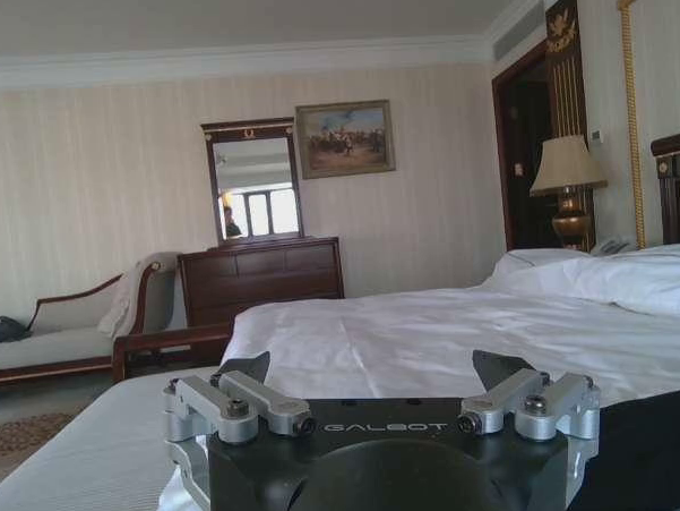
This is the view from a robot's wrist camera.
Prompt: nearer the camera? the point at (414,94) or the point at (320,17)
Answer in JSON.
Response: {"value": "point at (320,17)"}

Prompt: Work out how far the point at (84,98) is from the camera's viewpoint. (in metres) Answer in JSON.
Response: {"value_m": 3.53}

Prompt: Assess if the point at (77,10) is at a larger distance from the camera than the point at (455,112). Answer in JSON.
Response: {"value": false}

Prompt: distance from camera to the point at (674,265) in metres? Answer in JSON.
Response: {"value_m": 1.04}

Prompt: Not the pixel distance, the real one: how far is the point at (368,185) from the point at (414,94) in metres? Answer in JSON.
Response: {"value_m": 0.89}

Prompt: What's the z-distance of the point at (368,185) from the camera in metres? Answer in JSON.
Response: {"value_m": 3.84}

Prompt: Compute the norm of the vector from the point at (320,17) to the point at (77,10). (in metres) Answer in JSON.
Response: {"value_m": 1.60}

